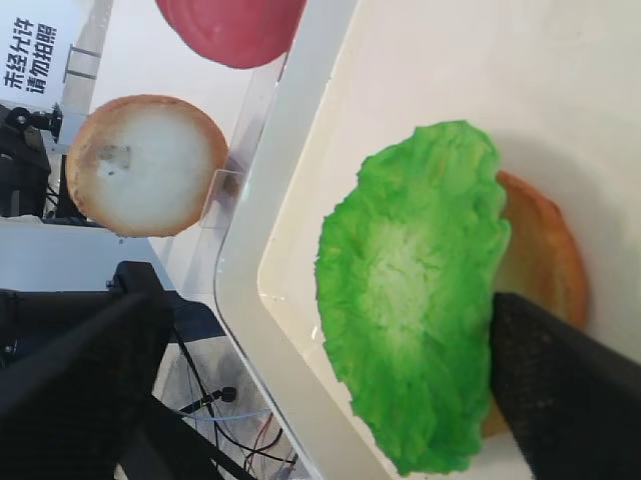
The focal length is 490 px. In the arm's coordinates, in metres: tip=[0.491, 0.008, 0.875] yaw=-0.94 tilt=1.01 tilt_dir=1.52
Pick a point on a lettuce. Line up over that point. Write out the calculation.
Lettuce: pixel (411, 290)
Spot straight below the gripper: (377, 324)
Error right in the image ≈ 0.011 m
Error up in the image ≈ 0.009 m
Image right, in the arm's axes = (cos(yaw), sin(yaw)) = (cos(-0.94), sin(-0.94)) = (0.590, -0.808)
Image up, in the arm's axes = (-sin(yaw), cos(yaw)) = (0.808, 0.590)
Move = error right * image right + error up * image up = 0.011 * (0.590, -0.808) + 0.009 * (0.808, 0.590) = (0.014, -0.004) m
New position = tip + move = (0.491, 0.008) + (0.014, -0.004) = (0.505, 0.004) m
Distance to move = sqrt(0.014^2 + (-0.004)^2) = 0.015 m
Lined up before moving (within 0.02 m)? 0.015 < 0.02, so yes
